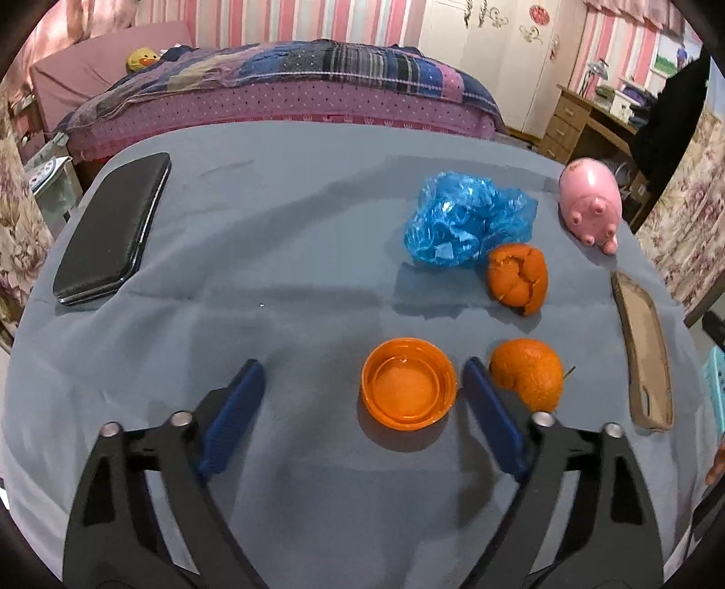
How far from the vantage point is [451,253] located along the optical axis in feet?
0.448

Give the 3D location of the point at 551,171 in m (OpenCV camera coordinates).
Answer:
(0.262, -0.161, 0.297)

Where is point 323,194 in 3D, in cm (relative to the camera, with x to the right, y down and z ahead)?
(-2.6, -6.4, 18.1)

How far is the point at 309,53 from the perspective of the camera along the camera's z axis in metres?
0.773

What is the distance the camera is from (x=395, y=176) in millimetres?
206

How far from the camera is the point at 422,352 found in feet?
0.390

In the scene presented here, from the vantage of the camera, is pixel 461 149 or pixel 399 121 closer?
pixel 461 149

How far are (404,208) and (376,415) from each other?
0.467 feet

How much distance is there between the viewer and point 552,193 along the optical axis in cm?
26.3

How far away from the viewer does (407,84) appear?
0.804 m

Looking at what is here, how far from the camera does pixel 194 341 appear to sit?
0.114 meters

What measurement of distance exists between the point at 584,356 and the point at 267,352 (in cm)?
18.8

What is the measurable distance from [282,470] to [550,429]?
0.311 feet

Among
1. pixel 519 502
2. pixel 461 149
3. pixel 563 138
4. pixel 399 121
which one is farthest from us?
pixel 563 138

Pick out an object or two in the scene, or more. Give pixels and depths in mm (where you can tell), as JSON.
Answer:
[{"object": "orange plastic cap", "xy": [408, 389], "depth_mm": 114}, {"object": "blue-grey tablecloth", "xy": [271, 226], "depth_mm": 161}, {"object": "crumpled blue plastic bag", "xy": [466, 222], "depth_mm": 141}, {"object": "black phone", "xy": [108, 231]}]

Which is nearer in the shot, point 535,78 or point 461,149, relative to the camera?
point 461,149

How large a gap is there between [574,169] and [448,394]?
26.9 centimetres

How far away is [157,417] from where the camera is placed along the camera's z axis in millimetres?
89
